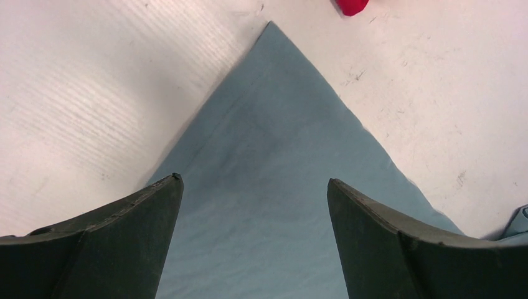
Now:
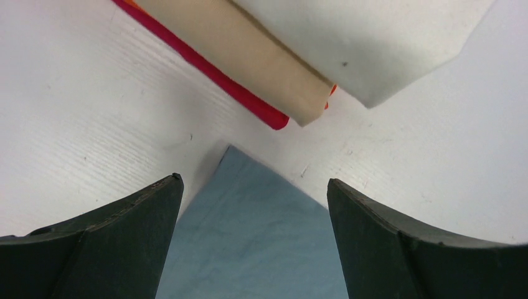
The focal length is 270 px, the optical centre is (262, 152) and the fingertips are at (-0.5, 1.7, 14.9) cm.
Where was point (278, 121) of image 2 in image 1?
[354, 3]
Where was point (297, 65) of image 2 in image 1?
out of view
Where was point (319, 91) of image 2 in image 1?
out of view
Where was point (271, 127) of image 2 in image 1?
[343, 11]
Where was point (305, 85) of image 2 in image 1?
out of view
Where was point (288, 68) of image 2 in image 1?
out of view
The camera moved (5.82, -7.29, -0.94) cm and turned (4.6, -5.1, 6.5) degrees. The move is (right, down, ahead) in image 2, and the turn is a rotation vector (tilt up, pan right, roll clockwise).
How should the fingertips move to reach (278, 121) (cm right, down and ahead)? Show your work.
Same point in image 1: (354, 3)
Lens distortion: small
Without the rotation = (354, 3) rotated by (-4.6, 5.1, -6.5) degrees = (361, 15)
Shift in y = 15 - 121 = -106 px
Pixels from centre = 15 - 152 = -137 px
Depth = (focal length * move down - pixels from centre * move ahead) / shift = (270 * (-7.29) - (-137) * (-0.94)) / (-106) = (-1968.3 - 128.78) / (-106) = -2097.08 / (-106) = 19.8 cm
Right of the camera = (x - centre x) * depth / focal length = (278 - 262) * 19.8 / 270 = 1.2 cm
Down from the camera = (y - centre y) * depth / focal length = (121 - 152) * 19.8 / 270 = -2.3 cm
Offset = (right, down, depth) - fingertips = (1.2, -2.3, 19.8) - (-0.5, 1.7, 14.9) = (1.7, -4.0, 4.9) cm
Between the fingers? no
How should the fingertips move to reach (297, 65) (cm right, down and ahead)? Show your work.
Same point in image 1: out of view, so can't triangulate
Depth ≈ 13.3 cm
Right of the camera = (x - centre x) * depth / focal length = (297 - 262) * 13.3 / 270 = 1.7 cm
Down from the camera = (y - centre y) * depth / focal length = (65 - 152) * 13.3 / 270 = -4.3 cm
Offset = (right, down, depth) - fingertips = (1.7, -4.3, 13.3) - (-0.5, 1.7, 14.9) = (2.2, -6.0, -1.6) cm
Between the fingers? no
